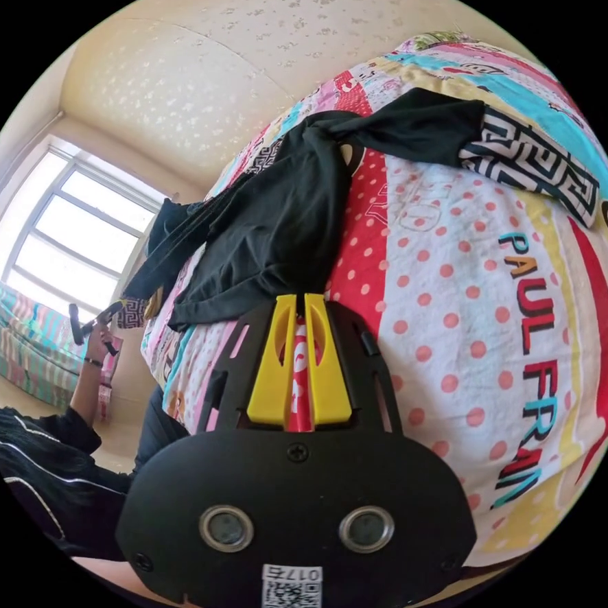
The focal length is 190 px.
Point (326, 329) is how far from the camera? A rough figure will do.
96 mm.
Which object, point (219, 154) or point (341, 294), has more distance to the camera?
Point (219, 154).
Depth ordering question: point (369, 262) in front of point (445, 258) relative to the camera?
No.
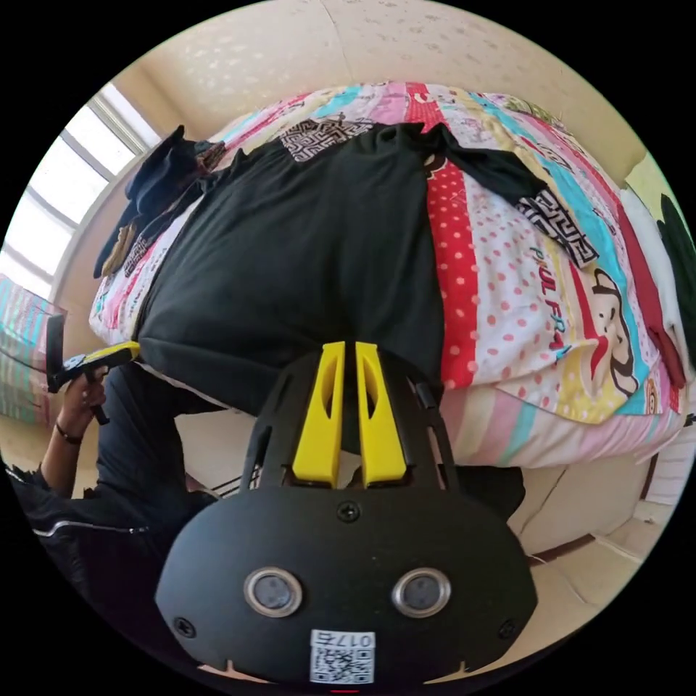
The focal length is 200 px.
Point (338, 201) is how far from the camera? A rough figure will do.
203 mm.
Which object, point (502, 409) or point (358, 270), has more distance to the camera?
Point (358, 270).
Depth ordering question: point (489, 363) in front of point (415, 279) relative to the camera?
Yes.
